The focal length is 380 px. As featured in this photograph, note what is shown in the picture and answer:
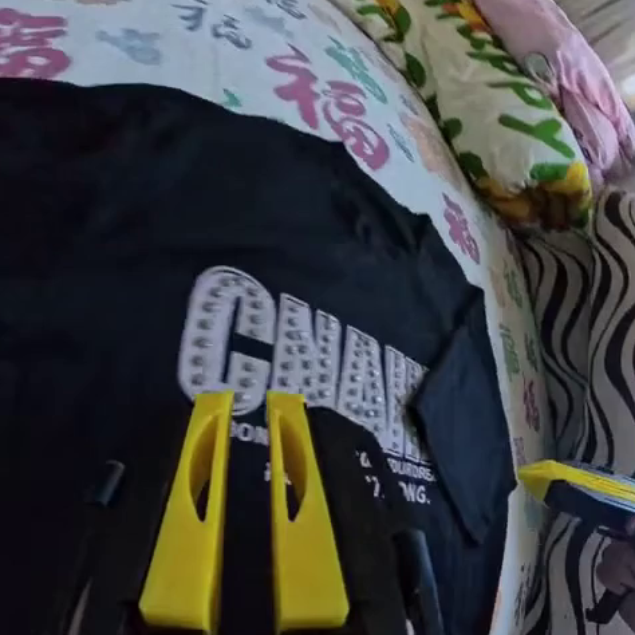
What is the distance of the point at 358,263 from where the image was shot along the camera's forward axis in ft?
1.545

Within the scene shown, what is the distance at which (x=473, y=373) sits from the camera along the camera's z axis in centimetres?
59.6

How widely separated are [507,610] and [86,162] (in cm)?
93.7

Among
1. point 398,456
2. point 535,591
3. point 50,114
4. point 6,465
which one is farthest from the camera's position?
point 535,591

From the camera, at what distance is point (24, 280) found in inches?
8.64

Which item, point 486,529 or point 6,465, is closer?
point 6,465

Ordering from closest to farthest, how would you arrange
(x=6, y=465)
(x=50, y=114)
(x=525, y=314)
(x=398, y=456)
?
(x=6, y=465) → (x=50, y=114) → (x=398, y=456) → (x=525, y=314)

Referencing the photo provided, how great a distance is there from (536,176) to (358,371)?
913 mm

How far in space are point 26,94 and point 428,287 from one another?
55.9cm

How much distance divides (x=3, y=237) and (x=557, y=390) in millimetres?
1244

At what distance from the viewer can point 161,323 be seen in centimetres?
28.2

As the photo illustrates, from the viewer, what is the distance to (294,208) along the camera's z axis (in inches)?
16.85

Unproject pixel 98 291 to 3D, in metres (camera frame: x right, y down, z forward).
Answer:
(-0.164, -0.025, 0.255)

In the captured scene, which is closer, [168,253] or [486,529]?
[168,253]

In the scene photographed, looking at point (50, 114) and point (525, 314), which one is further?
point (525, 314)

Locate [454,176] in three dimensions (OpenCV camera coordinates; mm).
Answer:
(375, -386, 969)

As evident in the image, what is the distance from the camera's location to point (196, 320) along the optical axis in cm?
30.2

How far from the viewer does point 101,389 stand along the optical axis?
0.775 ft

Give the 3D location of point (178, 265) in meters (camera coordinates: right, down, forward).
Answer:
(-0.117, -0.047, 0.307)

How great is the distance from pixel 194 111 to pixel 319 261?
0.222 m

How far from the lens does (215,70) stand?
459mm

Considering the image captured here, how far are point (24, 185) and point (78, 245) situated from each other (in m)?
0.072

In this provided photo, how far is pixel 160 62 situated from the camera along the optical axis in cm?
40.0
